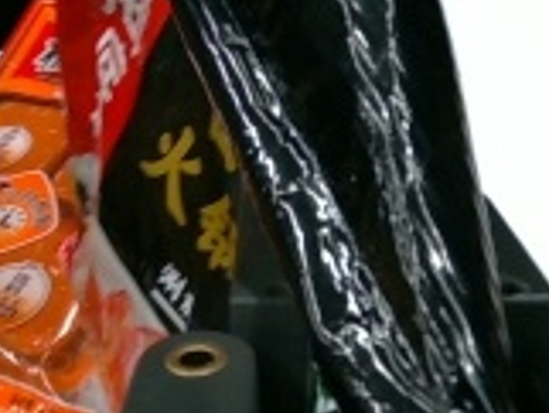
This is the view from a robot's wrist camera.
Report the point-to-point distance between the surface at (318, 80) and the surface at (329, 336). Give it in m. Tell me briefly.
The distance is about 0.028 m.
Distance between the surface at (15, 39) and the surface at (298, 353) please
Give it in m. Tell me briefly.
Somewhere around 0.436 m.
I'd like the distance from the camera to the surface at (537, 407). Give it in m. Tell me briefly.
Looks like 0.073 m.
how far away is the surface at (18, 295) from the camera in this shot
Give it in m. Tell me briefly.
I'd say 0.322 m.
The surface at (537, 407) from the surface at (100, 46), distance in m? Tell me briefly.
About 0.122 m.
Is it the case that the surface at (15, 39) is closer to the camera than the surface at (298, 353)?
No
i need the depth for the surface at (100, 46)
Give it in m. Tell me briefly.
It's about 0.162 m away.
